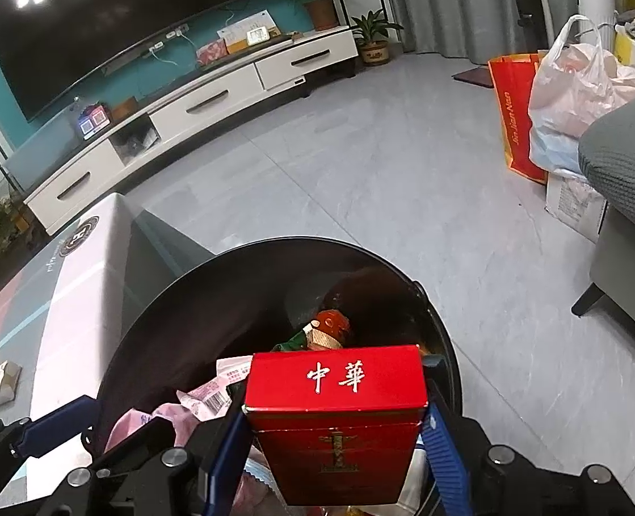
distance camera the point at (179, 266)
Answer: approximately 59.8 centimeters
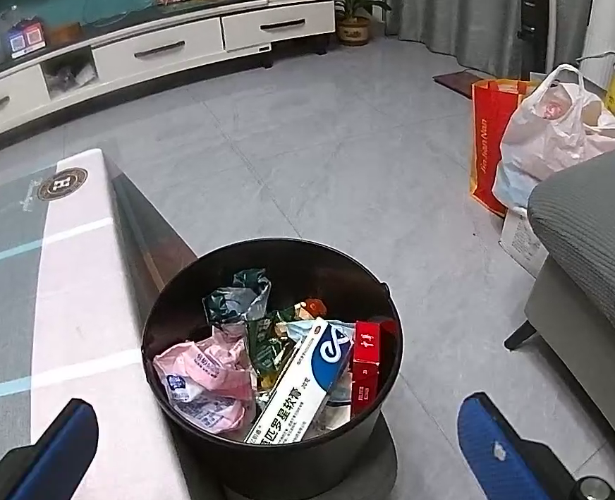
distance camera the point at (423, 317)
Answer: approximately 93.7 centimeters
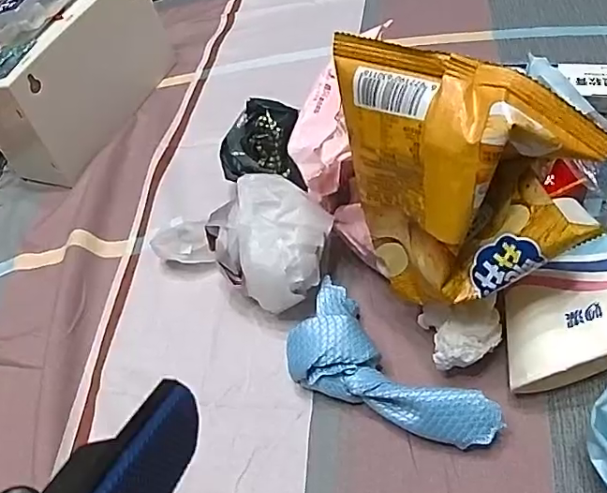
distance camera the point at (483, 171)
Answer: approximately 22.5 centimeters
